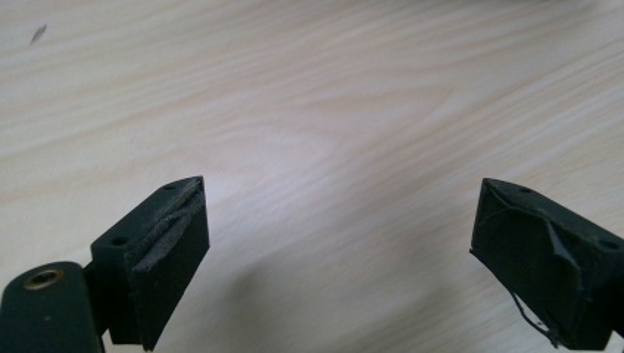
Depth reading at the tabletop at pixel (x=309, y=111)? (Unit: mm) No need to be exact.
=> ~148 mm.
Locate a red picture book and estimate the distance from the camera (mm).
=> The camera can't see the red picture book from here.
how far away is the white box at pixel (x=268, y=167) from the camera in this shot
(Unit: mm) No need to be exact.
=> I can't see the white box here.
